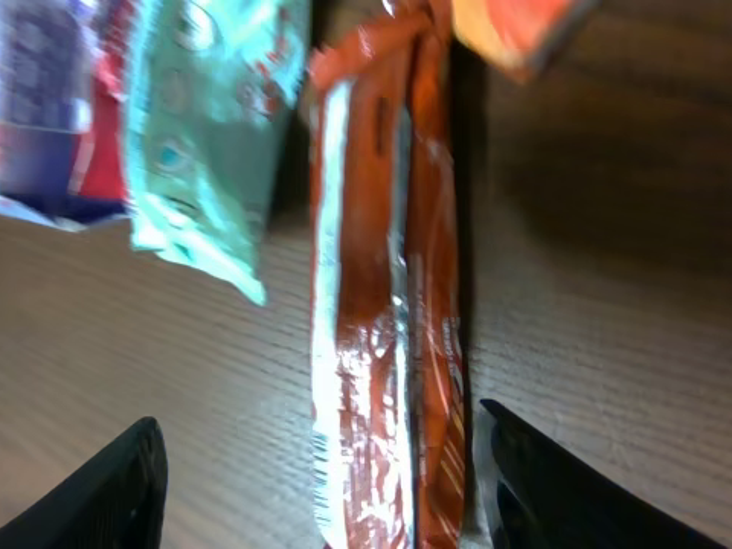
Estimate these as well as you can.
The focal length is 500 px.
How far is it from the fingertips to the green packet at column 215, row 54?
Roughly 4.2 inches
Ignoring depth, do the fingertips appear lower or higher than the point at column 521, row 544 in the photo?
Higher
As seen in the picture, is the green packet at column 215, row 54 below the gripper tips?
No
